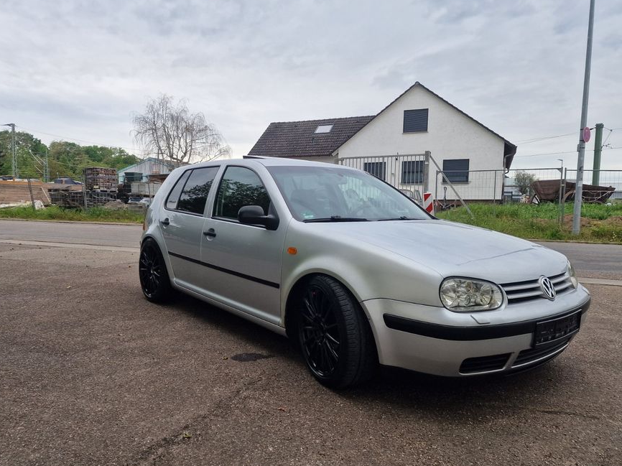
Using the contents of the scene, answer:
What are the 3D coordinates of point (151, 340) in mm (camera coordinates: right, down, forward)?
(-1309, 882, 3791)

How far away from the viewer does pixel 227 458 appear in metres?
2.16

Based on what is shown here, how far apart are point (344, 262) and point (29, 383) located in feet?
6.97

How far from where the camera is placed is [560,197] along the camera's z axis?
47.1ft

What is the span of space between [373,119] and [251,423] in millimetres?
27782

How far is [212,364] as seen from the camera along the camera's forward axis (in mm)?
3304

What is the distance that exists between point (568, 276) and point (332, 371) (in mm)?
1617

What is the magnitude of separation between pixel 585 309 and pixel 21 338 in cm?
419

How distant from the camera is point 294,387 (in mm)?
2935

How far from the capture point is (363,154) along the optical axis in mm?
28961

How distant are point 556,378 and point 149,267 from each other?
3918 millimetres

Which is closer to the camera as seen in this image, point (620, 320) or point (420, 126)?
point (620, 320)

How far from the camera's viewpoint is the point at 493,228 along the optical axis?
13.5 meters

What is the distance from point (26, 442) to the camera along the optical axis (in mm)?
2231

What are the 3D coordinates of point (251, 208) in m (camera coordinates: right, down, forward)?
(-0.42, -0.17, 3.27)

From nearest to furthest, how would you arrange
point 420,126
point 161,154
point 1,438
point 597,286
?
1. point 1,438
2. point 597,286
3. point 420,126
4. point 161,154

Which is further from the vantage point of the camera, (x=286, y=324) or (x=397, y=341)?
(x=286, y=324)

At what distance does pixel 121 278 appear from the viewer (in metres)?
6.37

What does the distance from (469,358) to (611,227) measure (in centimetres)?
1314

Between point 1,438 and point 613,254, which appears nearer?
point 1,438

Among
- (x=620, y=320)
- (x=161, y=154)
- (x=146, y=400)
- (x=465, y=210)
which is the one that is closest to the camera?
(x=146, y=400)

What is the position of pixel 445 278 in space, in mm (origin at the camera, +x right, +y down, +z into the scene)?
(697, 238, 2437)

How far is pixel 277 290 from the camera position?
10.7 feet
